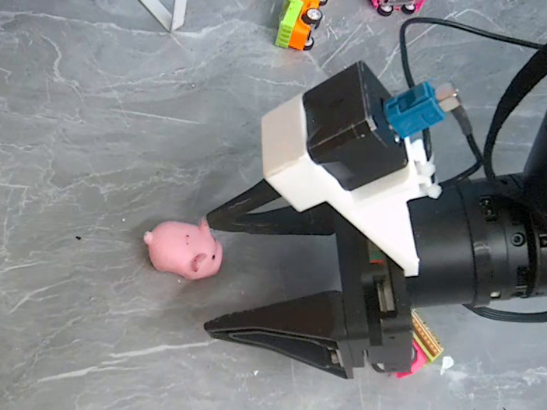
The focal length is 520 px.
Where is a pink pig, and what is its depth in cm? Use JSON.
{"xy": [184, 246], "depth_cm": 31.2}
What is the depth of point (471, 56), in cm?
45.4
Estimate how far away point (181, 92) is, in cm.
38.7
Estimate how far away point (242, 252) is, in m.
0.345
